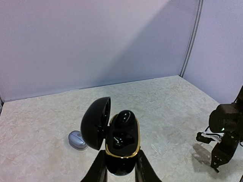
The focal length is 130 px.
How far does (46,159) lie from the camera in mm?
276

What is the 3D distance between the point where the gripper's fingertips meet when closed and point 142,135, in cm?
33.9

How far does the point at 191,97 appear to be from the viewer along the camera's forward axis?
2.188 feet

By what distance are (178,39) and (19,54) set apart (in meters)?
0.888

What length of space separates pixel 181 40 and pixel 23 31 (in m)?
0.899

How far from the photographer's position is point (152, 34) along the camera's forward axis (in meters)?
0.640

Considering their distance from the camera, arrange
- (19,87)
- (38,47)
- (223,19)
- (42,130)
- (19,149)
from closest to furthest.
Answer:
(19,149), (42,130), (38,47), (19,87), (223,19)

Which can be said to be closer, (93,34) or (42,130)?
(42,130)

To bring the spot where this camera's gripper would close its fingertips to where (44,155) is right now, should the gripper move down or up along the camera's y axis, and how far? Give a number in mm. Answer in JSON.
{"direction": "down", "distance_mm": 132}

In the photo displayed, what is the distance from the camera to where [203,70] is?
792 millimetres

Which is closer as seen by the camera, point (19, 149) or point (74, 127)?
point (19, 149)

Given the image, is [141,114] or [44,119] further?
[141,114]

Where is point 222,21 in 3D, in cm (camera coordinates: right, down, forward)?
(66.1, -44.2, 57.0)

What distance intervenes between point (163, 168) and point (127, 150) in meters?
0.322

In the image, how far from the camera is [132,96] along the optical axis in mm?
597

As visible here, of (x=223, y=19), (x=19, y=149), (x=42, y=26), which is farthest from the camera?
(x=223, y=19)

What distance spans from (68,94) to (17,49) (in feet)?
0.966

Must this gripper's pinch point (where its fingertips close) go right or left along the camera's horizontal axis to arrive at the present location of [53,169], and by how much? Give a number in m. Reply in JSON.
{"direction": "left", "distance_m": 0.173}

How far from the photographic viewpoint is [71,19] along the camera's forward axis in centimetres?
42.8

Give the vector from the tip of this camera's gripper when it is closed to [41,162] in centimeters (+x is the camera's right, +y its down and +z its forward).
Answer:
(-21.3, 14.4, 17.2)

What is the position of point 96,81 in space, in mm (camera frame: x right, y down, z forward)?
(-120, -38, 634)

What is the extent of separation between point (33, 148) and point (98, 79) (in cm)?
43.4

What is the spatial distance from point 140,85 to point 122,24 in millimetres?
335

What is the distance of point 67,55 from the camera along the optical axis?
0.498m

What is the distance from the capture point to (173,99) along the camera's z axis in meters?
0.628

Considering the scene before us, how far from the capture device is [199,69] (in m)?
0.819

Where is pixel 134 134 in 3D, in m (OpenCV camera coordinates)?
(0.009, 0.030, 0.080)
